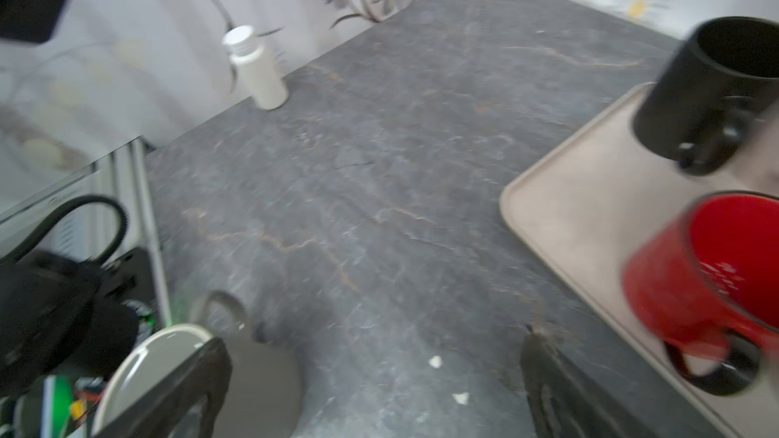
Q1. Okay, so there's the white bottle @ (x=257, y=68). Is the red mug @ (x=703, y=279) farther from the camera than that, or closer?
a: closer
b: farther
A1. a

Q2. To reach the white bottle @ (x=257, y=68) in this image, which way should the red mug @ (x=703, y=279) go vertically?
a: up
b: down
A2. a

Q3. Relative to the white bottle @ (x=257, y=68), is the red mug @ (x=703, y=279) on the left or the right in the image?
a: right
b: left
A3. a

